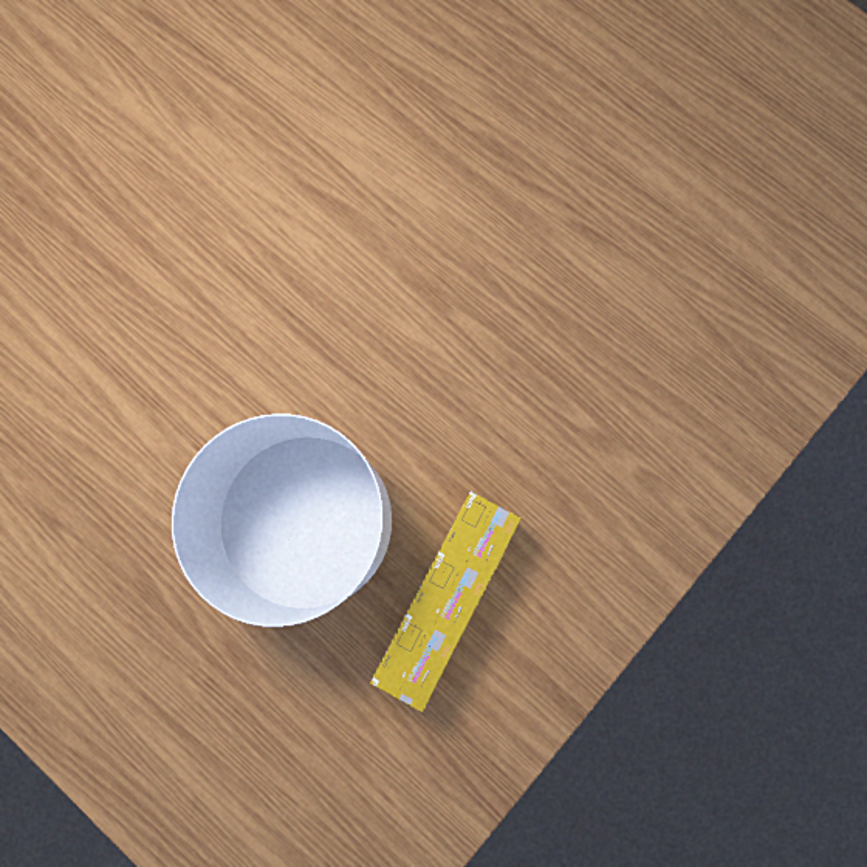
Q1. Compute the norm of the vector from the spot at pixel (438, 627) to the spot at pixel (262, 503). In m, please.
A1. 0.216m

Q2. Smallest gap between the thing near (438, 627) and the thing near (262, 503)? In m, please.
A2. 0.045m

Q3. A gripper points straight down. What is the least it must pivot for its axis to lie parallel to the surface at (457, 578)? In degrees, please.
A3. 90 deg

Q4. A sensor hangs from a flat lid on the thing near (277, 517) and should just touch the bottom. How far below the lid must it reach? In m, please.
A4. 0.126m

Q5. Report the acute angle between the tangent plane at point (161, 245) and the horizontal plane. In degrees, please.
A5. 0 deg

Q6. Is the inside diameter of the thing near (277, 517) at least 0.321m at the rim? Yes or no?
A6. No

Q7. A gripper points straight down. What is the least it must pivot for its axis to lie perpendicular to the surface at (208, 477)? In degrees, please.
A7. 90 deg

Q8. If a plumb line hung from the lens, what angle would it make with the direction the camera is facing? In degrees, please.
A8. 8 deg

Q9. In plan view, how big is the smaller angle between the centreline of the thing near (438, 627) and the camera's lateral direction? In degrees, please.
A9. 62 deg

